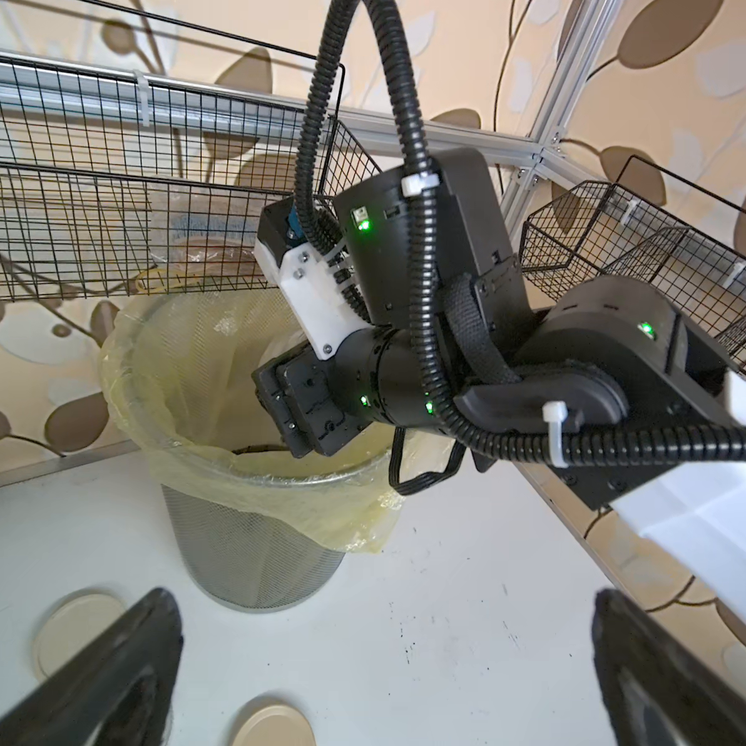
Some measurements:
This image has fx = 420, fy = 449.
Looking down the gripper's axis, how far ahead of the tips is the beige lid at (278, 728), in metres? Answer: For the fingertips to be even with the beige lid at (278, 728), the arm must advance 0.157 metres.
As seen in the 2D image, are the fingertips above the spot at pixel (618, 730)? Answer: Yes.
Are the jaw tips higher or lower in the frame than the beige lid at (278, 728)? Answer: The jaw tips are higher in the frame.
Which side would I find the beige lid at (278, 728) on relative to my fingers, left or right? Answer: In the photo, the beige lid at (278, 728) is found to the left of the gripper.
